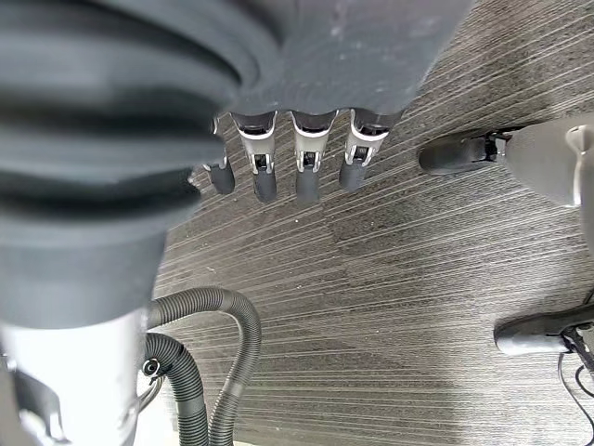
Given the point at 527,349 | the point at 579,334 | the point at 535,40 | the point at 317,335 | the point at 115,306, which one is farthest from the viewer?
the point at 317,335

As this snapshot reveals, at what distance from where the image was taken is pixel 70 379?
6.2 cm

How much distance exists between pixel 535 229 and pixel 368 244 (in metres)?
0.270

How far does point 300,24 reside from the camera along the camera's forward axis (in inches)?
2.25

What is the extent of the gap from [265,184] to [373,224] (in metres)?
0.460

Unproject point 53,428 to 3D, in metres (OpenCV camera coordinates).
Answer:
(-0.051, 0.043, 0.065)

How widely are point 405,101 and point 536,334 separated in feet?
1.989

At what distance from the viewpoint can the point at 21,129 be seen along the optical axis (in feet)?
0.131

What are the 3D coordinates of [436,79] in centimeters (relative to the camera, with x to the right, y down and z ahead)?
(25.3, -25.9, 48.0)

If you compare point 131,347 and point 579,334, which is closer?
point 131,347

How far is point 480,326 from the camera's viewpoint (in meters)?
0.557

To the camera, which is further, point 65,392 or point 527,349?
point 527,349

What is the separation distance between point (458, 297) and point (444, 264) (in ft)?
0.234

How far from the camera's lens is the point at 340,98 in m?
0.093

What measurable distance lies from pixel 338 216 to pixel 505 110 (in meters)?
0.322

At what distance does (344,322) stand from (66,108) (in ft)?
2.328

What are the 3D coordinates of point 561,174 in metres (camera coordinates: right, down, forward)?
(0.252, -0.057, 0.262)

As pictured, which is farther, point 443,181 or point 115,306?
point 443,181

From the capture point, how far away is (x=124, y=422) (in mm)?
78

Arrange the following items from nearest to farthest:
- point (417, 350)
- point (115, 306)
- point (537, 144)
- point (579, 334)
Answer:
point (115, 306)
point (537, 144)
point (579, 334)
point (417, 350)

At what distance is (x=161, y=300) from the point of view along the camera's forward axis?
38.7 cm

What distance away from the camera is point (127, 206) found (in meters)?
0.054

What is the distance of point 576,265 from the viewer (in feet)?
1.516
